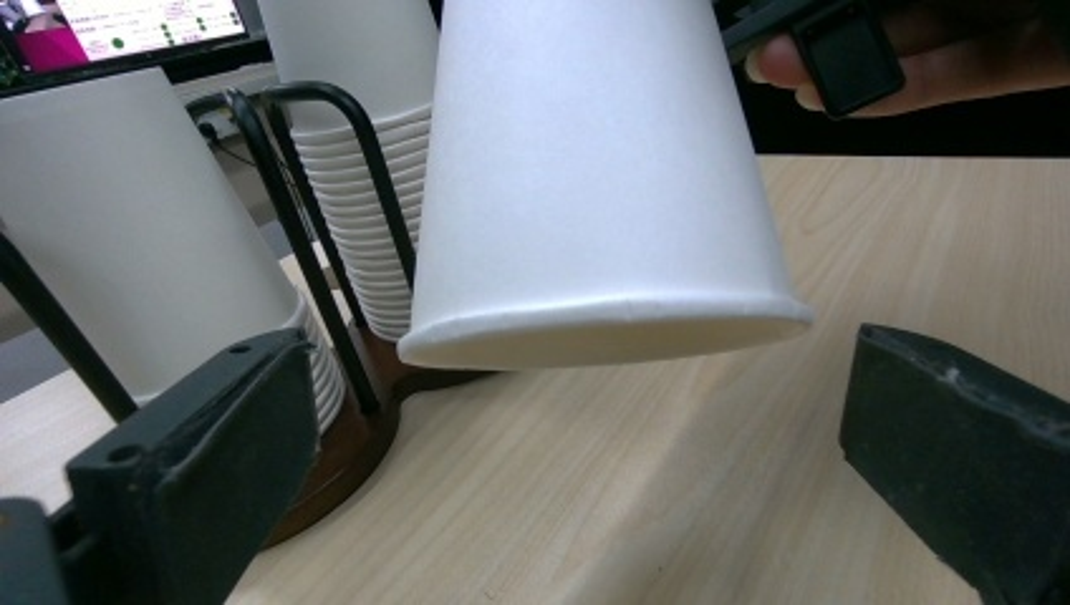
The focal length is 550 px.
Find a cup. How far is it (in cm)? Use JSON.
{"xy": [594, 177], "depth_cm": 8.3}
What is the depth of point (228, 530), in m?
0.064
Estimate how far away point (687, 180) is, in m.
0.085
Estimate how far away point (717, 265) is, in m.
0.082
